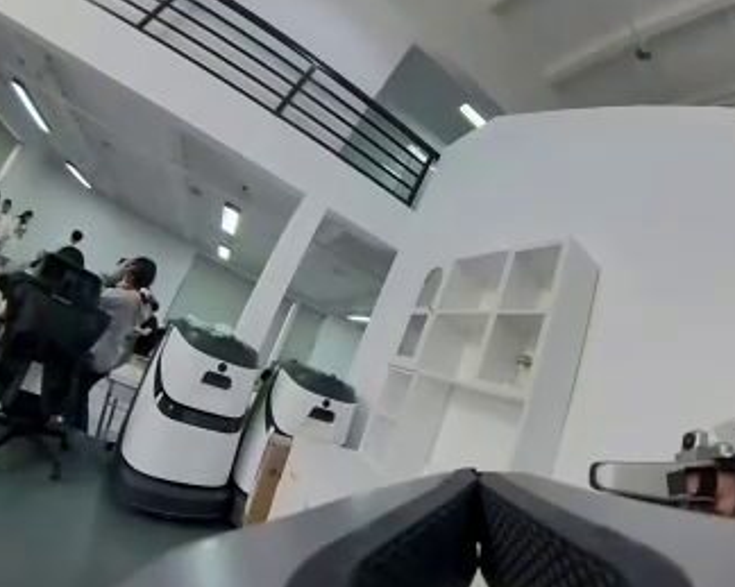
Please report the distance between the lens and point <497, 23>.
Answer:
Maybe 4.13 metres.
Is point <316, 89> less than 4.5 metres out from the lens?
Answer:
Yes.
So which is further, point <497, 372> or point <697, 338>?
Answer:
Point <497, 372> is farther.
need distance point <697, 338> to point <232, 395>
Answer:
The distance is about 2.23 metres.
